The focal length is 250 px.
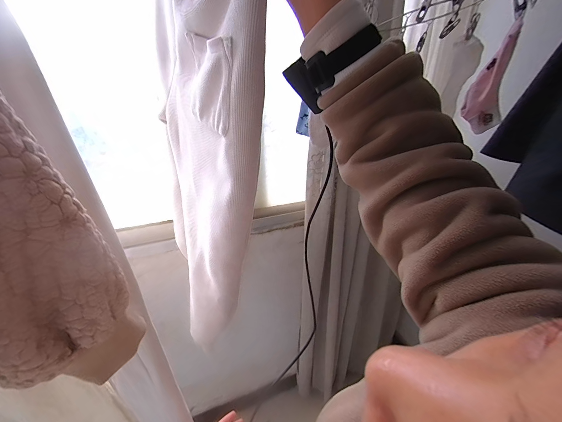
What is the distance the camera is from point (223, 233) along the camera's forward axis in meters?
0.439

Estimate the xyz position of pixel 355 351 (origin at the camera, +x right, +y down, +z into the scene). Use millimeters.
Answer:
(400, 753, 1360)

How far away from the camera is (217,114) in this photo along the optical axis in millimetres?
349

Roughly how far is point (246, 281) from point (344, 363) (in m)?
0.699

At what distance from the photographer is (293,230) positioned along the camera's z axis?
3.231 ft

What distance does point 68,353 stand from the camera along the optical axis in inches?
8.11

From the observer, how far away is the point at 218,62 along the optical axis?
0.311 meters

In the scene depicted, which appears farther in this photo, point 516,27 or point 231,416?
point 516,27

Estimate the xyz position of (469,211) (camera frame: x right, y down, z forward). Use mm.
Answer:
(153, 1, 207)

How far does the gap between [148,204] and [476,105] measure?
90.7 cm

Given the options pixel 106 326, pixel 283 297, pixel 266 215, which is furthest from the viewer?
pixel 283 297

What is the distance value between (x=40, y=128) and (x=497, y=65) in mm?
683

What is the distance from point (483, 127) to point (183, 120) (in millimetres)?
613

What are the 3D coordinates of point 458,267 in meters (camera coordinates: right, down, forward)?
(0.142, 0.045, 0.202)

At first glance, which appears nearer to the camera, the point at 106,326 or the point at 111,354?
the point at 106,326

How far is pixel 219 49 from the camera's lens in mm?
300

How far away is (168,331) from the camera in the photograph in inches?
37.48

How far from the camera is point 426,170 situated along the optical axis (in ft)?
0.758

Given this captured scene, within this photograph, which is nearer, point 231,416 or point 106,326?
point 106,326

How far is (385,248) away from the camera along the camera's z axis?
0.279m

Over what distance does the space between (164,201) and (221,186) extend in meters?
0.512

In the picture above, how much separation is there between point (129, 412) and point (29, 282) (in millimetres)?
521

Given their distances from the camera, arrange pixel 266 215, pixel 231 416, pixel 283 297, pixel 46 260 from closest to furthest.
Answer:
1. pixel 46 260
2. pixel 231 416
3. pixel 266 215
4. pixel 283 297
